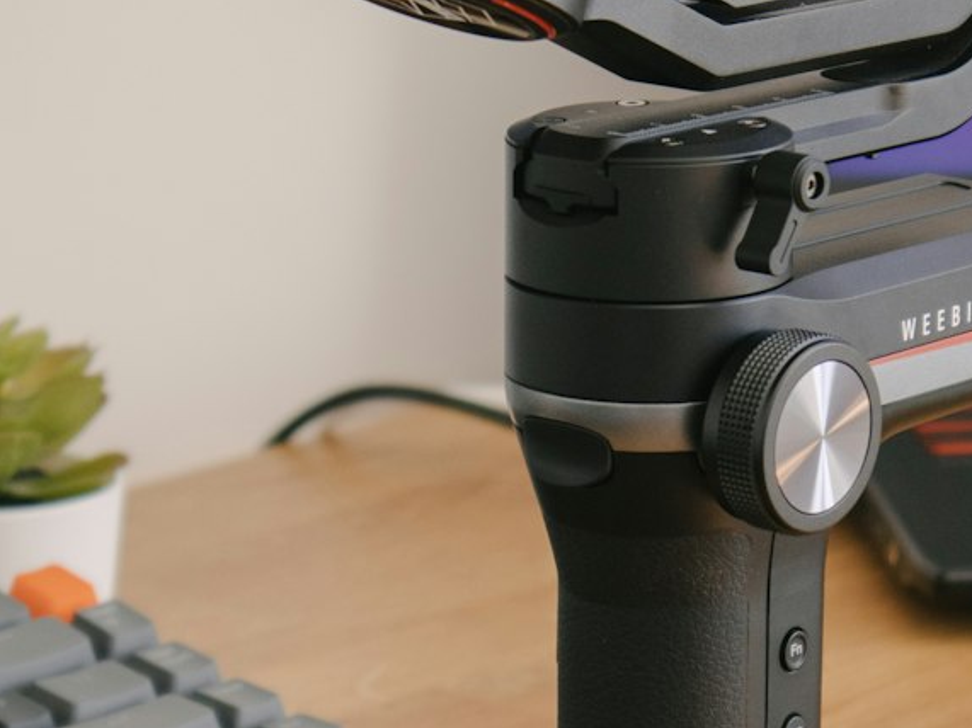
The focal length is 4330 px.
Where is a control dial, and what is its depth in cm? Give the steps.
Location: (792, 432)
Opposite edges: (777, 526), (809, 332)
Span in pixels = sqrt((809 - 777)**2 + (526 - 332)**2) = 197 px
Real span ~ 3.1 cm
Distance = focal length * real span / span in pixels = 4330 * 3.1 / 197 = 68.1 cm
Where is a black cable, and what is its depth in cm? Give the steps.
Location: (383, 398)
Opposite edges: (266, 439), (504, 412)
Span in pixels = sqrt((504 - 266)**2 + (439 - 412)**2) = 240 px
Real span ~ 6.9 cm
Distance = focal length * real span / span in pixels = 4330 * 6.9 / 240 = 124.5 cm
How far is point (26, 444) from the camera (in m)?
1.029
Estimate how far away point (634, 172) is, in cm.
67.3
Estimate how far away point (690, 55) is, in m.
0.696
